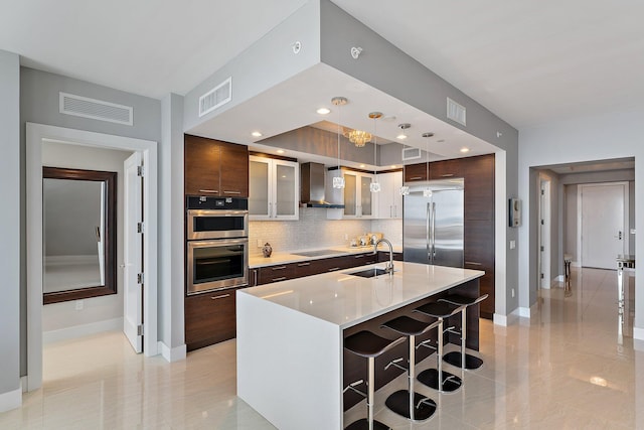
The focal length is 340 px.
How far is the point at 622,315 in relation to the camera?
15.9ft

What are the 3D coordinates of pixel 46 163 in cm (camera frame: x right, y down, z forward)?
(-329, -61, 402)

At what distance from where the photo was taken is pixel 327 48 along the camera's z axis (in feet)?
6.49

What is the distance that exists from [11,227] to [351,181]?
4535mm

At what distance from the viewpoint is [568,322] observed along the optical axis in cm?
465

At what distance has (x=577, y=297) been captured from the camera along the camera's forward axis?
603cm

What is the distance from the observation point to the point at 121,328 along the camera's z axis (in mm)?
4520

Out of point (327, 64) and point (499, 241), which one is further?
point (499, 241)

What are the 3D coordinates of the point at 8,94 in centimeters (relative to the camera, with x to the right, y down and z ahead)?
(-242, -93, 260)

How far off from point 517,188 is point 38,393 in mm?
6043

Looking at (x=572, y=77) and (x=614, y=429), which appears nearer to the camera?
(x=614, y=429)

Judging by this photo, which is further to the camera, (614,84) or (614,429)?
(614,84)

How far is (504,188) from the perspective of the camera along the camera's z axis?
463 cm

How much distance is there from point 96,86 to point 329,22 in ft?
8.29

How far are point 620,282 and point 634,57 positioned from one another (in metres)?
3.58

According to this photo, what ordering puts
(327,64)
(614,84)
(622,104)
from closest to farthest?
(327,64) → (614,84) → (622,104)

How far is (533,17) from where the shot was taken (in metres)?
2.18

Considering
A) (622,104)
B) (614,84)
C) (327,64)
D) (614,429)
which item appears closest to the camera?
(327,64)

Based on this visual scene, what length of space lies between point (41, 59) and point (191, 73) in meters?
1.15

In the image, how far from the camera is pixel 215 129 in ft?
11.3

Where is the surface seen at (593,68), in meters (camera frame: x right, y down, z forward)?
(2.40, -1.29, 2.97)

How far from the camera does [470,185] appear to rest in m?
4.98

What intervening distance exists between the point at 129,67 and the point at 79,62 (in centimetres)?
37
